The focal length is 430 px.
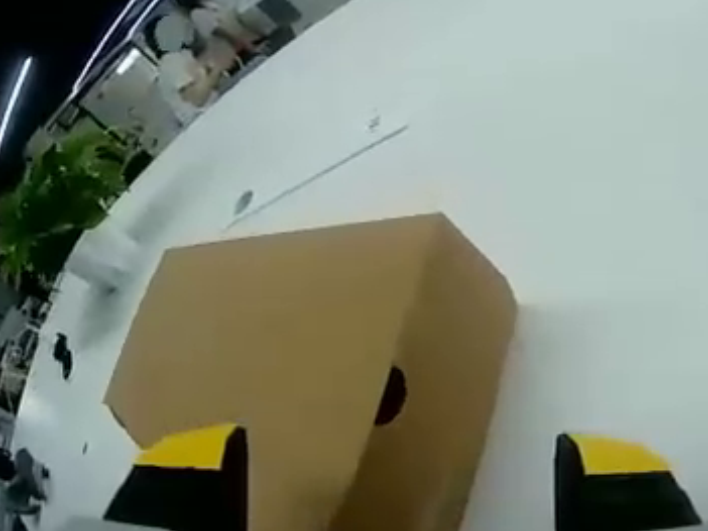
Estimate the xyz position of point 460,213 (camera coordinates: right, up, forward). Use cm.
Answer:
(7.6, 3.7, 29.3)

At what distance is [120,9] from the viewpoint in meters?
4.074

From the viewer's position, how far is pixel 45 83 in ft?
13.665

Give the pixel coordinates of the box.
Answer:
(291, 342)

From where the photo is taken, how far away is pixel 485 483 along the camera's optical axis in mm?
186

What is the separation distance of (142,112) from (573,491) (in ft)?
20.452

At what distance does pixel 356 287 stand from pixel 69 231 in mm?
728

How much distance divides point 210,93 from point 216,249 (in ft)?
7.367

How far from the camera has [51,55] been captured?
12.919 ft

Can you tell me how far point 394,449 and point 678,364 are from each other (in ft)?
0.449

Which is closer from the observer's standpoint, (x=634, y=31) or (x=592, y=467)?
(x=592, y=467)

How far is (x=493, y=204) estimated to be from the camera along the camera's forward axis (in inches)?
10.89

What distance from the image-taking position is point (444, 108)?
371 millimetres

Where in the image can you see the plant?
(59, 200)

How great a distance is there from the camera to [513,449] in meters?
0.187

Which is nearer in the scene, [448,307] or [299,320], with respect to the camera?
[448,307]

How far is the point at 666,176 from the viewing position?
0.196 m

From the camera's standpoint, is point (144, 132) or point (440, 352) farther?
point (144, 132)

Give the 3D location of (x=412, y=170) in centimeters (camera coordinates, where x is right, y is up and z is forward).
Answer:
(5.0, 8.1, 35.3)
